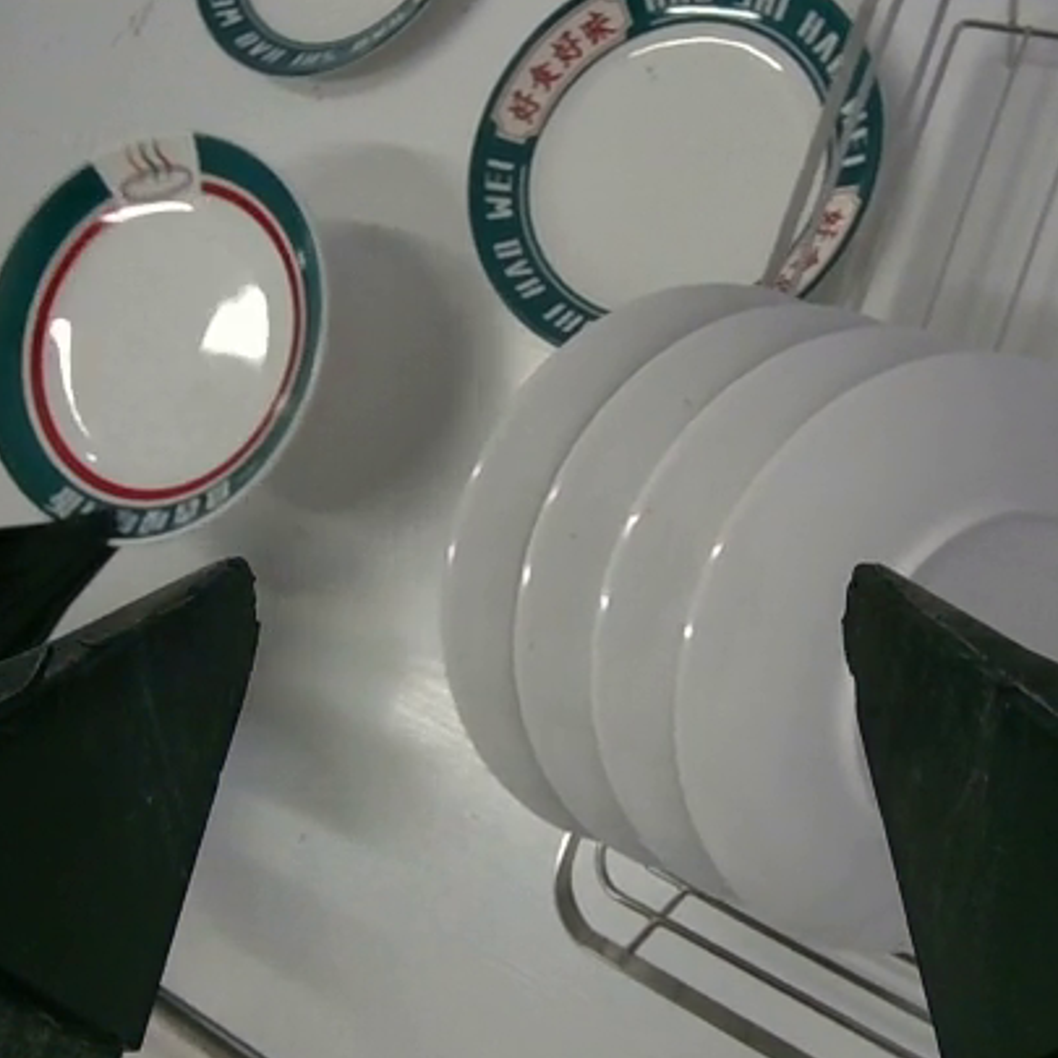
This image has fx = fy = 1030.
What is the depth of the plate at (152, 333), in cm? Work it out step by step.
Actual size ≈ 18.2 cm
Edge pixels: (96, 508), (219, 138)
Size in pixels = √((219 - 96)² + (508 - 138)²) = 390 px
Depth = focal length × actual size / size in pixels = 1030 × 18.2 / 390 = 48.1 cm
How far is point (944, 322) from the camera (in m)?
0.428
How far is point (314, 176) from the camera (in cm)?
57.3
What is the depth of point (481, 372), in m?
0.514
